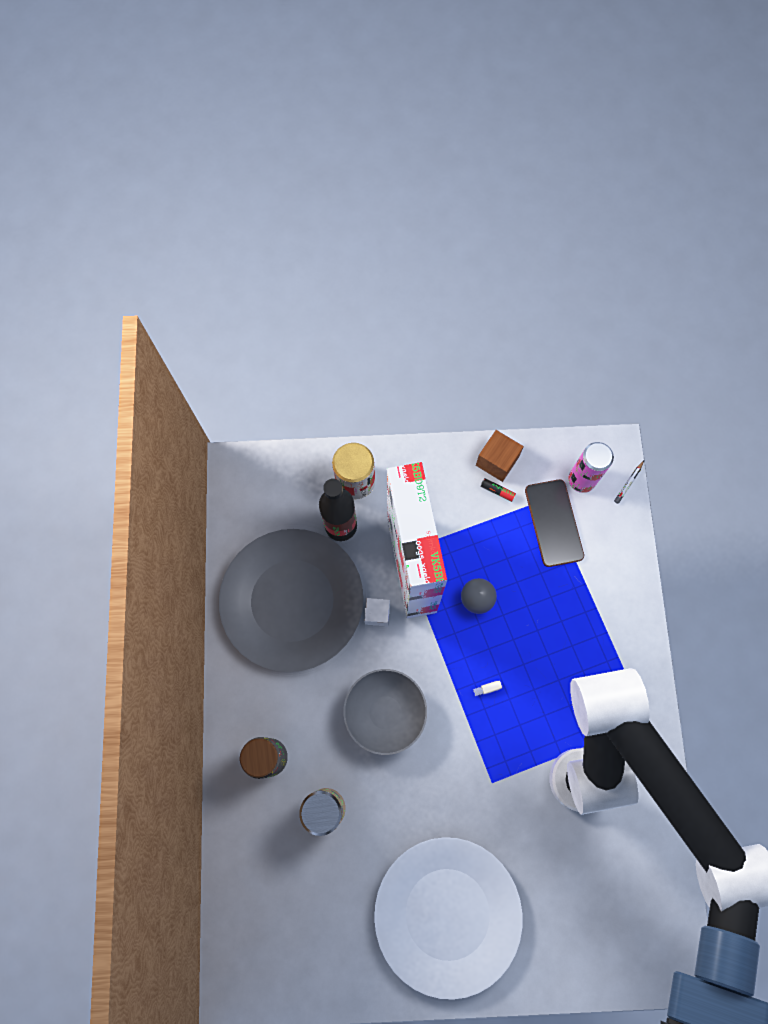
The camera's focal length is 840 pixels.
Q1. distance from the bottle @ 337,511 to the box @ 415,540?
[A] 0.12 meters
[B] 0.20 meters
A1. B

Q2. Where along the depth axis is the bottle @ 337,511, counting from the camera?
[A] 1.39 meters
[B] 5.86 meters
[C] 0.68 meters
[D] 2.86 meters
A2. A

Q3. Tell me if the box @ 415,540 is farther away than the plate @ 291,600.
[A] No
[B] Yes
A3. A

